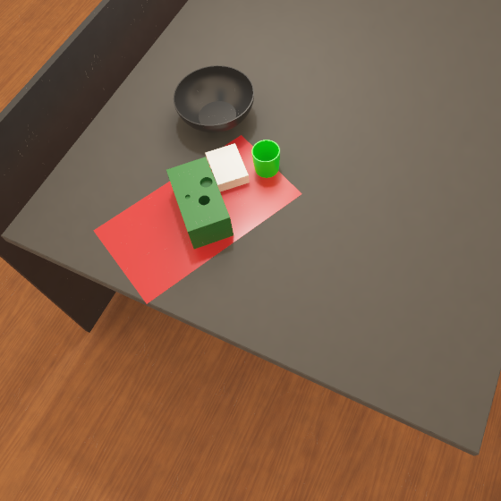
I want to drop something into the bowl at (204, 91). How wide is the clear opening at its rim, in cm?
19.5
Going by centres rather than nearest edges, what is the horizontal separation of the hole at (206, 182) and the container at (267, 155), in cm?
16.1
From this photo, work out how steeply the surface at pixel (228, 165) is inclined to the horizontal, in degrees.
0
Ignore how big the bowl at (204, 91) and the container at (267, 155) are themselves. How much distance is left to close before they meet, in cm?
8.0
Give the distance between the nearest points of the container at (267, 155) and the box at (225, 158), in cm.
2.2
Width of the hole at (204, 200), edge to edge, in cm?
2.5
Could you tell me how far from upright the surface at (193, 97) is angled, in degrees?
43
